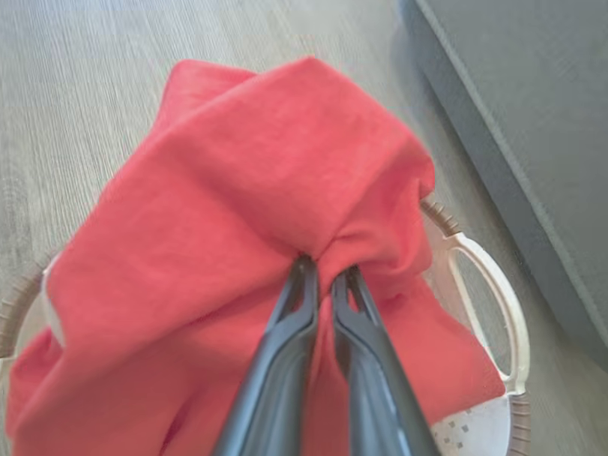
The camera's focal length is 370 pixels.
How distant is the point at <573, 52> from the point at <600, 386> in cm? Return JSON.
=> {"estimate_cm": 39}
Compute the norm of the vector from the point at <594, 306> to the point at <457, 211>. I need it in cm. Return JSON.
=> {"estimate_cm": 18}
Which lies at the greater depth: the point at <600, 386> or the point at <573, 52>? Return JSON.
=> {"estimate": "point at <600, 386>"}
